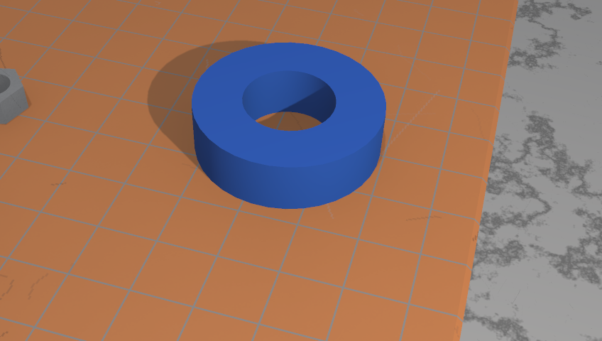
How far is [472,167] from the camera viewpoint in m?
0.285

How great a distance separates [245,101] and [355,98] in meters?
0.038

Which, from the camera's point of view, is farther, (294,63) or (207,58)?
(207,58)

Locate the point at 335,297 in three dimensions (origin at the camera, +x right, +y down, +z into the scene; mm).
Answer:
(10, 38, 243)

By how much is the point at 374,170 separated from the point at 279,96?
0.149 feet

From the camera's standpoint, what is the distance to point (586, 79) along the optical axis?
168.4 cm

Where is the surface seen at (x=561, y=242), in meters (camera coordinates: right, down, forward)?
(0.434, 0.120, 1.362)

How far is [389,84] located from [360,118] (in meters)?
0.049

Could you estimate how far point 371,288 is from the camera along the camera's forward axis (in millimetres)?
246

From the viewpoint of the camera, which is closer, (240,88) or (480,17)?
(240,88)

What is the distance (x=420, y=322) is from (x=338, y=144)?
6.2 cm

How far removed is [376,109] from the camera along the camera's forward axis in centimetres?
27.6

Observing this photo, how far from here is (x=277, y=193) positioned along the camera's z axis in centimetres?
26.3

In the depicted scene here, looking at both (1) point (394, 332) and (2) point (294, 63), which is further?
(2) point (294, 63)

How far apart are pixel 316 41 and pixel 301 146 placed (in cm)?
8.7

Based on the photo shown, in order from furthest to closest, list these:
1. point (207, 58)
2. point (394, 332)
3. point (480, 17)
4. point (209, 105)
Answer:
1. point (480, 17)
2. point (207, 58)
3. point (209, 105)
4. point (394, 332)

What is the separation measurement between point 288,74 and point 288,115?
17mm

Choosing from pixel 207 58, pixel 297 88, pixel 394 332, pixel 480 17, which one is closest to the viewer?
pixel 394 332

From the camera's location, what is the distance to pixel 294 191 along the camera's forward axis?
10.33 inches

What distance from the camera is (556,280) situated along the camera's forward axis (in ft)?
4.279

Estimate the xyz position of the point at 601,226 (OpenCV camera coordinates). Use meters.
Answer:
(0.511, 0.095, 1.391)

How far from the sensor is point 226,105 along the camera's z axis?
27.5cm

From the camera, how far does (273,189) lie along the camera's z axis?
0.262 meters
